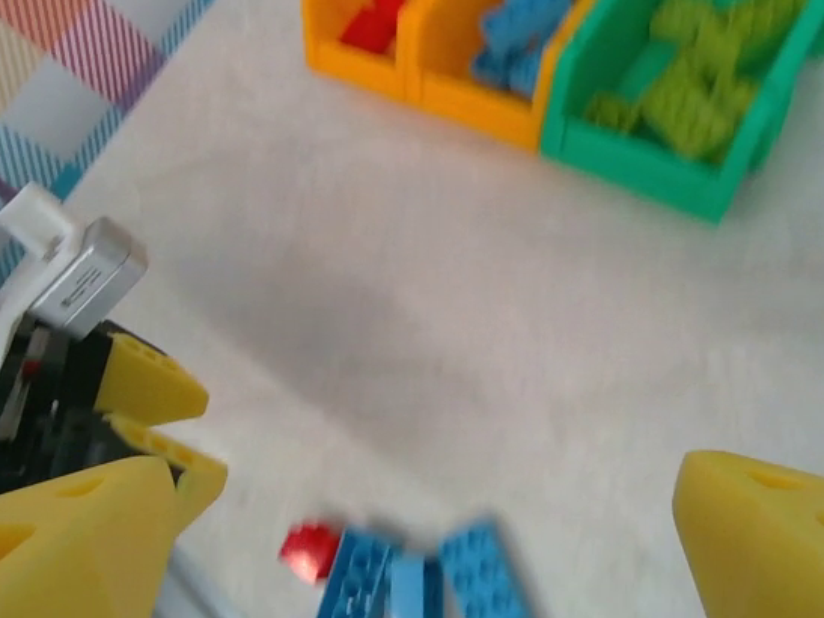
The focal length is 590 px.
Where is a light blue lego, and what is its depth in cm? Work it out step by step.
Position in the image: (354, 594)
Edges: (331, 573), (386, 591)
Size in the image = sqrt((386 - 331)^2 + (591 - 573)^2) = 58 px
True size ≈ 3.4 cm
Depth = focal length * true size / size in the image = 590 * 3.4 / 58 = 34.6 cm
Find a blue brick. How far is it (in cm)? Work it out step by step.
Position in the image: (475, 564)
Edges: (455, 591), (510, 568)
Size in the image = sqrt((510 - 455)^2 + (591 - 568)^2) = 60 px
True size ≈ 3.3 cm
Depth = focal length * true size / size in the image = 590 * 3.3 / 60 = 32.5 cm
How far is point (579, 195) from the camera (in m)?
0.40
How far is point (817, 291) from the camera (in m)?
0.32
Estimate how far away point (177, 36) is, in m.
0.73
